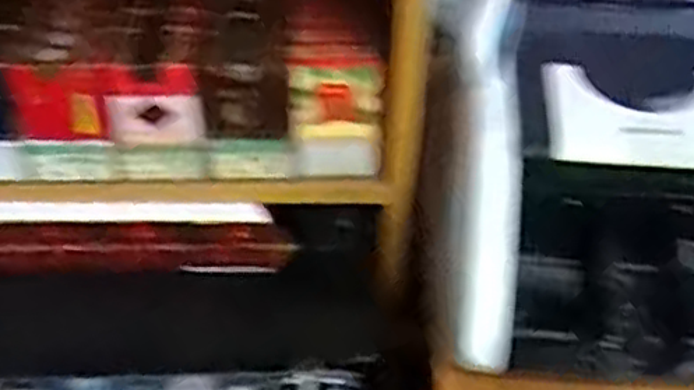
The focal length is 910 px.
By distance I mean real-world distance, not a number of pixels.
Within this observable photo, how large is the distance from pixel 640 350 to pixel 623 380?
23 millimetres

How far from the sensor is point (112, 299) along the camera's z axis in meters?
0.68

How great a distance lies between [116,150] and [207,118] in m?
0.07

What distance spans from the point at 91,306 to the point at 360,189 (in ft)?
0.74

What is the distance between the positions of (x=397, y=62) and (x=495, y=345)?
0.609 ft

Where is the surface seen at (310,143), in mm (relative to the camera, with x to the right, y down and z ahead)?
(-25, -35, 615)

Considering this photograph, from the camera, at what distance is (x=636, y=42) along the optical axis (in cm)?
68.0

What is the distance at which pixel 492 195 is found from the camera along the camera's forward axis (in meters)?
0.57

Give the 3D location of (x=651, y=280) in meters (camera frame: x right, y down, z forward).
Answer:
(0.197, 0.055, 0.595)

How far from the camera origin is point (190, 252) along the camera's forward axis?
651 millimetres

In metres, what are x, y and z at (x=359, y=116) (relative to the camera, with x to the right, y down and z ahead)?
(0.008, -0.053, 0.608)

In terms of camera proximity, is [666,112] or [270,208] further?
[270,208]

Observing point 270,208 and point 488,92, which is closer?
point 488,92

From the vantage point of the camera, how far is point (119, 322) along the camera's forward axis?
694 mm

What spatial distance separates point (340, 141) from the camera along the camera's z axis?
0.62m

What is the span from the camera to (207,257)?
2.150 ft

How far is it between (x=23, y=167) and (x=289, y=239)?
7.52 inches

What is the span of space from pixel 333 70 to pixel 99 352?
0.30 meters

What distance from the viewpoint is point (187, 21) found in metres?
0.62

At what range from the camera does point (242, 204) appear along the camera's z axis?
0.64 metres

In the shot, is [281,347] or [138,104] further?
[281,347]
